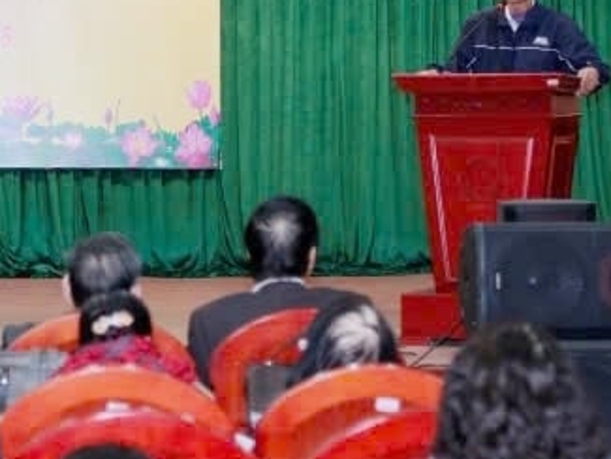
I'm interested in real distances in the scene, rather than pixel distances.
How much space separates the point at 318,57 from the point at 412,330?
3.48 m

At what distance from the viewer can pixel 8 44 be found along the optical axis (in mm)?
9599

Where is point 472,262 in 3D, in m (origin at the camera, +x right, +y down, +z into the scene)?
(0.43, 0.08, 5.23)

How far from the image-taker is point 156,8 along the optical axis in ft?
31.7

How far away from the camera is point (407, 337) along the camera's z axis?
6.94 meters

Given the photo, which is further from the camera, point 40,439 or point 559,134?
point 559,134

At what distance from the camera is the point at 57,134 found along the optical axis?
9.66 metres

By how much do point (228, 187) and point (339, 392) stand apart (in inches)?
266

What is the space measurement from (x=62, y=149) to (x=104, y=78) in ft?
1.32

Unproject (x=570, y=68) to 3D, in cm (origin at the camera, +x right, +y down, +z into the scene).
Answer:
(97, -59, 744)

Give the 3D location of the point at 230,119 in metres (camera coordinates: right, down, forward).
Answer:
(-0.38, -0.56, 10.16)

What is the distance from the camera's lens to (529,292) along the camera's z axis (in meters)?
5.20

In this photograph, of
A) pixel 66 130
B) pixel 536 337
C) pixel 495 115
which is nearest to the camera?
pixel 536 337

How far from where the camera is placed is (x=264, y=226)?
4.95 metres

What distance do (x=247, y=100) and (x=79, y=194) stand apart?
0.97 metres

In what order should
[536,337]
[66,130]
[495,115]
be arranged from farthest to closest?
[66,130], [495,115], [536,337]

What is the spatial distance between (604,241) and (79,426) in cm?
254

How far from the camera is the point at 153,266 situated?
1011 cm

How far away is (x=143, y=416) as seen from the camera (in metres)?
2.92

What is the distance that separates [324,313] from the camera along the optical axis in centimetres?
392

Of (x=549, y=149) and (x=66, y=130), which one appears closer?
(x=549, y=149)

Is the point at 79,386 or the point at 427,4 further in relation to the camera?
the point at 427,4

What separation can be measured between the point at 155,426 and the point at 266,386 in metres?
1.18
